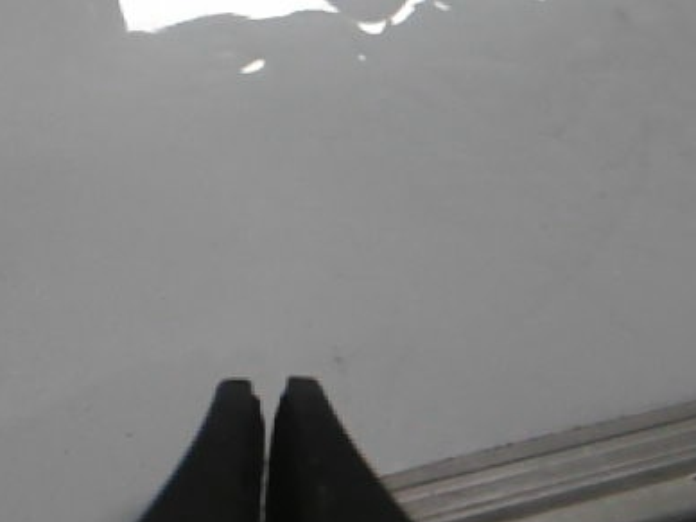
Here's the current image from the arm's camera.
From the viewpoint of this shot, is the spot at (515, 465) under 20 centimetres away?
Yes.
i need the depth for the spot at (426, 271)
16.6 centimetres.
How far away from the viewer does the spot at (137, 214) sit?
15.8 centimetres.
